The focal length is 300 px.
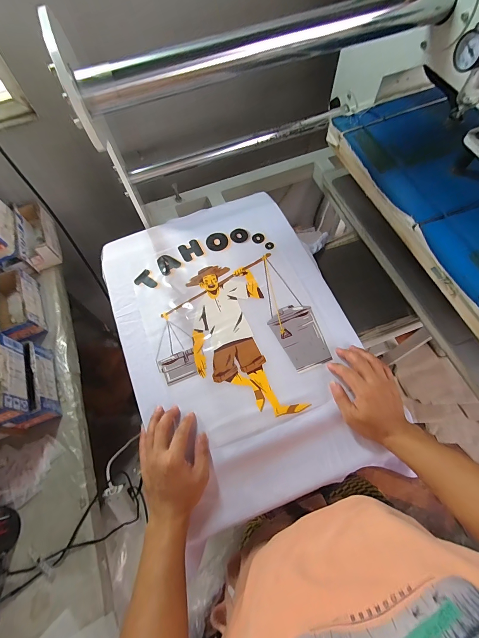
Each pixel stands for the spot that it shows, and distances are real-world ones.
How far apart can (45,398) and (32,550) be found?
0.269 meters

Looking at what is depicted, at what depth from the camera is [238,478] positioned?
46.3 cm

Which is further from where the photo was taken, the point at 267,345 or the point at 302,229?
the point at 302,229

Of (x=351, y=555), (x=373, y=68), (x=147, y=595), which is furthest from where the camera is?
(x=373, y=68)

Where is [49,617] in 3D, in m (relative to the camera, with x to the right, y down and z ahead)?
(-0.321, 0.504, 0.505)

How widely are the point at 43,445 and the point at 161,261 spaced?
44.9 centimetres

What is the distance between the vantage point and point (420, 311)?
586mm

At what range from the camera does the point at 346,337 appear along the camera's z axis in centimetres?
54.1

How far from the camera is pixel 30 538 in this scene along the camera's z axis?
55.5 centimetres

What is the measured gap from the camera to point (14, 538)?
552 millimetres

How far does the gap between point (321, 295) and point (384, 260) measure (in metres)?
0.180

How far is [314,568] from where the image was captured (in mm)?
293

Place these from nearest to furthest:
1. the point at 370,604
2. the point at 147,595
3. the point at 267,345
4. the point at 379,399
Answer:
the point at 370,604, the point at 147,595, the point at 379,399, the point at 267,345

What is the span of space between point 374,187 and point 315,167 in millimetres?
431

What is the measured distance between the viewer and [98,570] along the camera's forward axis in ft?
1.742

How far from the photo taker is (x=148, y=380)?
1.728 feet

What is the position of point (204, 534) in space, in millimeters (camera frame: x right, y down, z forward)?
(-52, 319, 443)

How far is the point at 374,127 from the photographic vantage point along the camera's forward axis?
594 mm

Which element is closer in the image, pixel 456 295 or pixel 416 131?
pixel 456 295

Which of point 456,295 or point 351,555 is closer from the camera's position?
point 351,555

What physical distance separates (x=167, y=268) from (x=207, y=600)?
2.601 feet

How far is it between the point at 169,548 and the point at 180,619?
0.068 metres

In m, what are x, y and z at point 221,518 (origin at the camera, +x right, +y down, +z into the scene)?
(-0.027, 0.300, 0.450)
